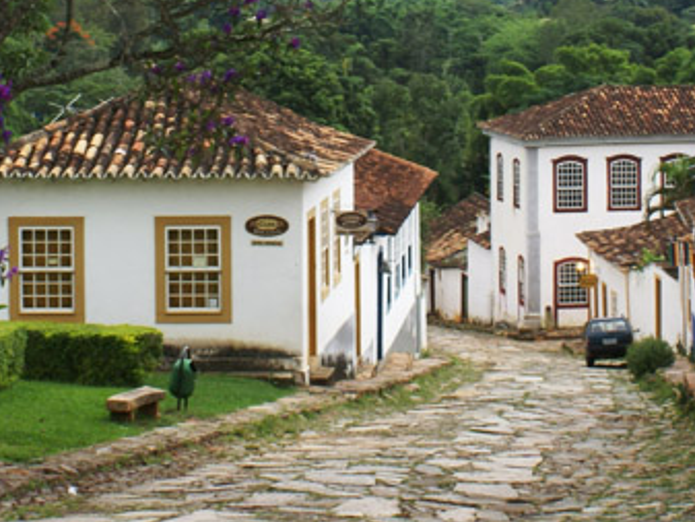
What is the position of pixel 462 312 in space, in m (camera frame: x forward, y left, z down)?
(50.86, -3.16, 1.41)

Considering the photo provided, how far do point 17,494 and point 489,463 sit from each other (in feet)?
11.9

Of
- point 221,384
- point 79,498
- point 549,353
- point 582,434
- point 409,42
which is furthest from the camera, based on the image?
point 409,42

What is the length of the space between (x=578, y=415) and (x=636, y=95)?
26.5 metres

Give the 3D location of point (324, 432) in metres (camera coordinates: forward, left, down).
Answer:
(16.36, 0.20, 1.51)

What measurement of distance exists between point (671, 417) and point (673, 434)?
1.79 m

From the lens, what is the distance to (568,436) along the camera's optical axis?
51.9 ft

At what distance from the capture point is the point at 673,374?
70.2 ft

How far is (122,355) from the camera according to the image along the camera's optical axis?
1763cm

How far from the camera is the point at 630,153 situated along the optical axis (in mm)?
43048

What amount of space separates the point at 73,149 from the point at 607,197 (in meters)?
24.5

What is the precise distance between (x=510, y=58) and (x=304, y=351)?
4785 cm

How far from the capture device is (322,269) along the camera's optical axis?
22089mm

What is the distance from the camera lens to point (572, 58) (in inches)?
2335

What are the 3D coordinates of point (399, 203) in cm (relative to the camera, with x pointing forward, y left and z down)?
(3132, -87, -98)

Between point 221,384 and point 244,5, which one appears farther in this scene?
point 221,384

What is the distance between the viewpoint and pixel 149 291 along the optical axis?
20704mm

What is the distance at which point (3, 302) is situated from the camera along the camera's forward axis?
68.3 ft

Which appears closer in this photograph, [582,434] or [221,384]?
[582,434]

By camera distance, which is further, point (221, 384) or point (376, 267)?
point (376, 267)

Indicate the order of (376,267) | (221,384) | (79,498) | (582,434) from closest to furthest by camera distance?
(79,498)
(582,434)
(221,384)
(376,267)

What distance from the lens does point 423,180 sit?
3325 centimetres

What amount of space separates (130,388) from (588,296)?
2769 centimetres
